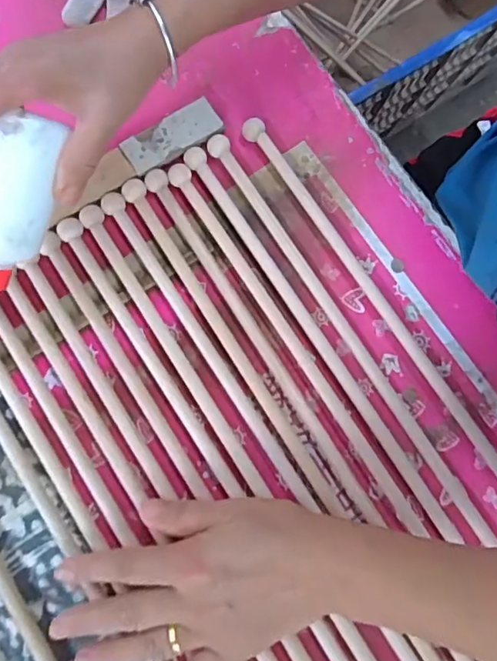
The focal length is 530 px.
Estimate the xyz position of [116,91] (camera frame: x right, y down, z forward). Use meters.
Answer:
(-0.083, -0.153, 0.302)

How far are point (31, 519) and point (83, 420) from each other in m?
0.074

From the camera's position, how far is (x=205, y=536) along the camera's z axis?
374 millimetres

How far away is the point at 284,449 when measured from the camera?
421 millimetres

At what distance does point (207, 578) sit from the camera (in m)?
0.365

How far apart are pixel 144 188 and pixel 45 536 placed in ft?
0.863

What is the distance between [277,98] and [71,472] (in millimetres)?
336

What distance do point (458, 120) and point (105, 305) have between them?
3.160ft

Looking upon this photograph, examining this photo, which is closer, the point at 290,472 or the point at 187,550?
the point at 187,550

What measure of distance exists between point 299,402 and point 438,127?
2.889 ft

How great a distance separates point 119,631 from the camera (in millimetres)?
385

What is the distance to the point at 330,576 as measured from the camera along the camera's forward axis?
0.353 m

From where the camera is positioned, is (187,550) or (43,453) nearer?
(187,550)

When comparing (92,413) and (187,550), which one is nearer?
(187,550)

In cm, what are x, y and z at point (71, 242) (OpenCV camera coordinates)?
(-14.0, -7.6, 40.6)

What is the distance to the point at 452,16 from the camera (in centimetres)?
100.8

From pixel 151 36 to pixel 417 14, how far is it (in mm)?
932

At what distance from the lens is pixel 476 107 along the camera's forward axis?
1.069 m

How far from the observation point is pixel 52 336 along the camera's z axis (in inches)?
16.18

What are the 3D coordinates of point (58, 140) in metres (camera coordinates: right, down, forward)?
(-0.120, -0.124, 0.310)

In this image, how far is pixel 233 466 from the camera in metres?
0.415
